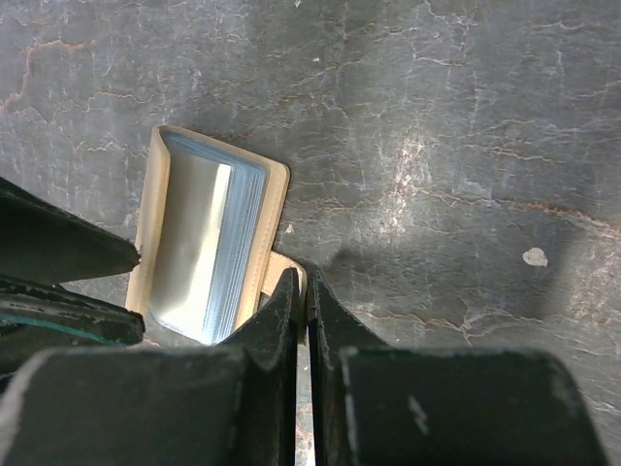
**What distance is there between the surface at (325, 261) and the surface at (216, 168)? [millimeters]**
67 mm

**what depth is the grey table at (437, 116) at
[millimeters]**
136 mm

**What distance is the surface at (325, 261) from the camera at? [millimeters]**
168 mm

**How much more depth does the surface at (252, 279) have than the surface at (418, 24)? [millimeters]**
47 mm

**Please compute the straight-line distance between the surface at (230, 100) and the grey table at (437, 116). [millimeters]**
101 mm

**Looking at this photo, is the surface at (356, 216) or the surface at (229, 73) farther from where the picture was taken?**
the surface at (229, 73)

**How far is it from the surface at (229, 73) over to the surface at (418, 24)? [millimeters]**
92 mm

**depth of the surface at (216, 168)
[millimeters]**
179 mm

